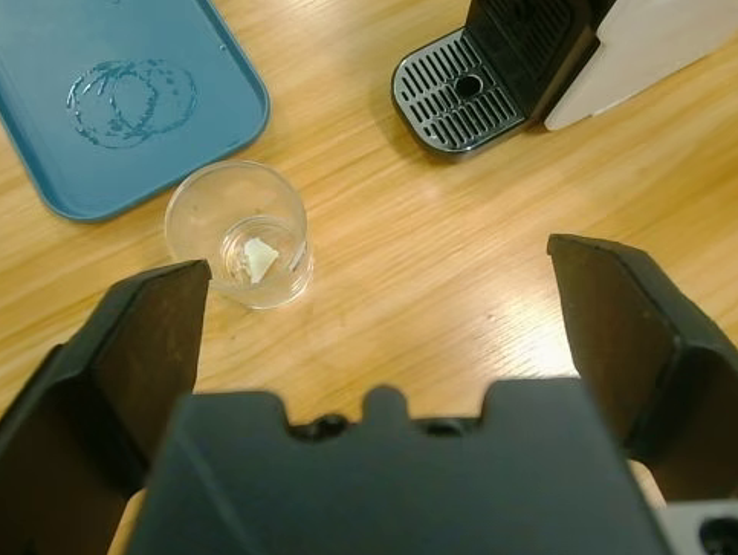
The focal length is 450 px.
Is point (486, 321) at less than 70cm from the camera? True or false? true
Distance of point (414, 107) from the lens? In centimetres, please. 32.2cm from the camera.
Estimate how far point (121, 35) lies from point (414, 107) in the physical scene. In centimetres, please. They're about 22.7cm apart.
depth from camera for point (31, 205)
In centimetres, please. That's 31.7cm.
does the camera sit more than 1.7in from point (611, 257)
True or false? true
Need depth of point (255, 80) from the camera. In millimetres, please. Around 337mm.
